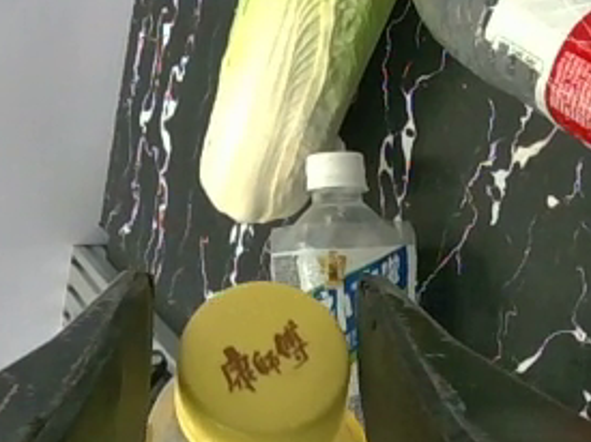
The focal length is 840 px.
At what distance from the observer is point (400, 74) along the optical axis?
44.9 cm

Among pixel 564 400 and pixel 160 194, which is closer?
pixel 564 400

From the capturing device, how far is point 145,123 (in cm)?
70.8

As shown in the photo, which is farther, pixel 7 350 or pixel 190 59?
pixel 7 350

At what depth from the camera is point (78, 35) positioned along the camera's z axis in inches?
29.65

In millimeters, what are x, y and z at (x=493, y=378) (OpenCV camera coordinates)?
(22, 18, 97)

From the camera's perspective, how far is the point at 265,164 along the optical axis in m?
0.46

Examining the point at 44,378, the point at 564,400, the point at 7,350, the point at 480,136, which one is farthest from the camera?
the point at 7,350

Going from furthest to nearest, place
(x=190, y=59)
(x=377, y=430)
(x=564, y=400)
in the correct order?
(x=190, y=59) → (x=564, y=400) → (x=377, y=430)

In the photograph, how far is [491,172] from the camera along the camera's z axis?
1.307ft

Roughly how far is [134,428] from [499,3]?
238 mm

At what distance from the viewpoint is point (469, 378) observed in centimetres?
9.6

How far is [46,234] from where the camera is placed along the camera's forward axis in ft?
2.67

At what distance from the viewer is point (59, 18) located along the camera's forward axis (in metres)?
0.74

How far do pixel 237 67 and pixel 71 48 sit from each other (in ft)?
1.18

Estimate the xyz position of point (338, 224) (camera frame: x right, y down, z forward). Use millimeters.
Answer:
(21, 1, 412)

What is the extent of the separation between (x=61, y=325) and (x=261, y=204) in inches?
18.12

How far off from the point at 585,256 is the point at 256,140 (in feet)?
0.59

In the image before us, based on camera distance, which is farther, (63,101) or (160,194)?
(63,101)

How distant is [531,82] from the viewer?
30.6 centimetres

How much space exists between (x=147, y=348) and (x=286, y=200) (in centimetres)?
34.2

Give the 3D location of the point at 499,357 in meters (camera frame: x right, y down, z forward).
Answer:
(0.094, 0.063, 0.395)

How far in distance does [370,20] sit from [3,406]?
1.186ft
